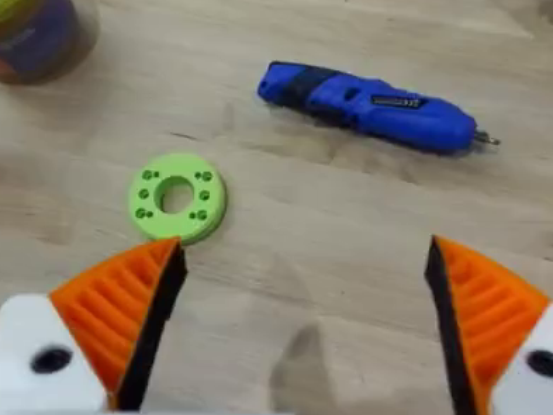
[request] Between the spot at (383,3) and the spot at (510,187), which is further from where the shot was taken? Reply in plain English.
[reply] The spot at (383,3) is further.
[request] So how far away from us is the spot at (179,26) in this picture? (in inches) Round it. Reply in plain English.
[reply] Approximately 22 inches.
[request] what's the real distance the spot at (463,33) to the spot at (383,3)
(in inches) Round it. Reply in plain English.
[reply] Around 4 inches.
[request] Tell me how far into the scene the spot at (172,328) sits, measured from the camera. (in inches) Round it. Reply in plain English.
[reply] Approximately 18 inches.
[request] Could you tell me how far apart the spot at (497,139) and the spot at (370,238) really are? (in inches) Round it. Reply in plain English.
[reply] 6 inches
